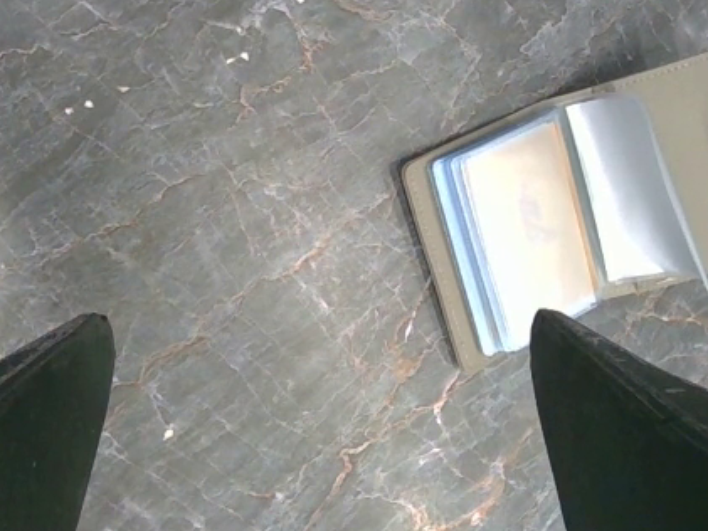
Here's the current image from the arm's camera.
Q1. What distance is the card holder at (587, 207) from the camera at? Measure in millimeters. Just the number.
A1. 335

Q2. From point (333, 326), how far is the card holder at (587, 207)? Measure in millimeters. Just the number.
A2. 129

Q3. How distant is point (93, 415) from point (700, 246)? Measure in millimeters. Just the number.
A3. 295

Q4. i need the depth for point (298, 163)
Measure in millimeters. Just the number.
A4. 291

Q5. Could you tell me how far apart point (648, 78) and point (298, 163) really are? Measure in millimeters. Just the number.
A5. 158

